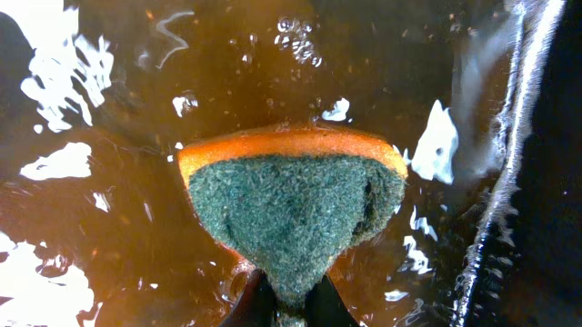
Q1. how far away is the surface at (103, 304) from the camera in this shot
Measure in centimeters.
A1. 8.5 cm, roughly.

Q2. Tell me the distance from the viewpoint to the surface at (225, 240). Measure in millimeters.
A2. The surface at (225, 240) sits about 73 mm away.

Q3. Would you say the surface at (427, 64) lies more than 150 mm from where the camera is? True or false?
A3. false

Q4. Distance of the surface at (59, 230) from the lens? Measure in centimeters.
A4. 7.7 cm, roughly.

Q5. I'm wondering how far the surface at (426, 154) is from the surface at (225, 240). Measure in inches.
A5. I'd say 2.7 in.

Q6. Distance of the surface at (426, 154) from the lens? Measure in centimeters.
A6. Somewhere near 9.8 cm.

